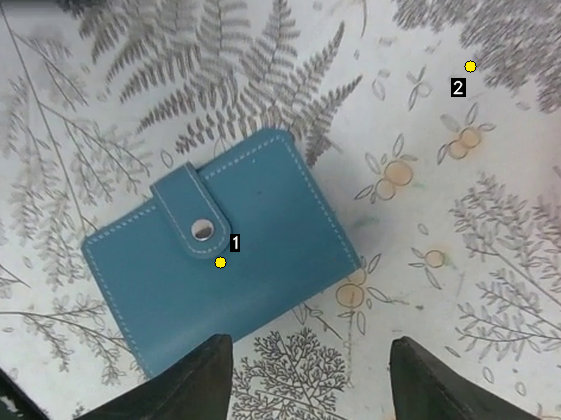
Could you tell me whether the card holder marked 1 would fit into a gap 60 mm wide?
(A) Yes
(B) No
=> (B)
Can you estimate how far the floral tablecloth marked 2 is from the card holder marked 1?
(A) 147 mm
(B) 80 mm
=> (A)
